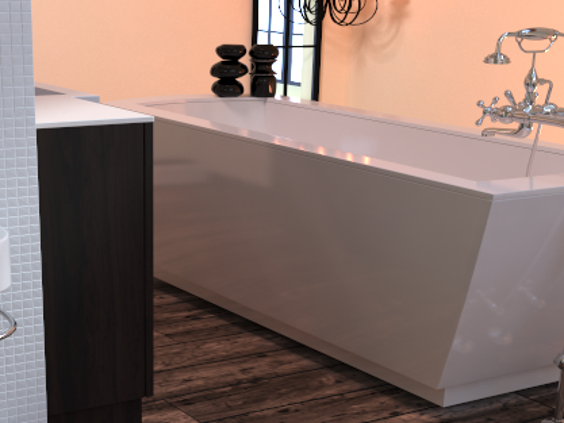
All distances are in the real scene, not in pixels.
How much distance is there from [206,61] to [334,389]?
10.8 feet

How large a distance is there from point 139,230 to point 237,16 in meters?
3.96

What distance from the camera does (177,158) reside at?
4.12 metres

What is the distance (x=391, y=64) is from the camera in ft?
21.7

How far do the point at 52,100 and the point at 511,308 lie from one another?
129 centimetres

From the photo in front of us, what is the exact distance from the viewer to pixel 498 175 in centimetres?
386

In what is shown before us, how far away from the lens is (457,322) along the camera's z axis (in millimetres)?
3057

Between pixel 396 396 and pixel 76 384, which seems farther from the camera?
pixel 396 396

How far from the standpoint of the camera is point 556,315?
10.8ft

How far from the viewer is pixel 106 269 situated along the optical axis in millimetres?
2606

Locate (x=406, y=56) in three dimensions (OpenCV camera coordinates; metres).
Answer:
(0.65, -0.81, 6.52)

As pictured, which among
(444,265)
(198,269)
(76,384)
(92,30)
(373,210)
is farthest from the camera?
(92,30)

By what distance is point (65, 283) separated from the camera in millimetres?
2556

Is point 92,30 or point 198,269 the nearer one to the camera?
point 198,269

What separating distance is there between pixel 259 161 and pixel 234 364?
624 millimetres

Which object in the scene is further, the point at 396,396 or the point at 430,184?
the point at 396,396

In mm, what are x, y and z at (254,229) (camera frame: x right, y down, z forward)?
(-85, 56, 3780)

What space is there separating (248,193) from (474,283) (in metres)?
1.00

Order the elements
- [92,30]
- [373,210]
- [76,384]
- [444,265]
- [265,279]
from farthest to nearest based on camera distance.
[92,30], [265,279], [373,210], [444,265], [76,384]

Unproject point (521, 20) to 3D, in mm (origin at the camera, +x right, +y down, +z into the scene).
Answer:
(1118, -882, 5833)

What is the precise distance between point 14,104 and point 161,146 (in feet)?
6.73

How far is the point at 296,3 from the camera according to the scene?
664 centimetres

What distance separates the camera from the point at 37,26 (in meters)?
5.82
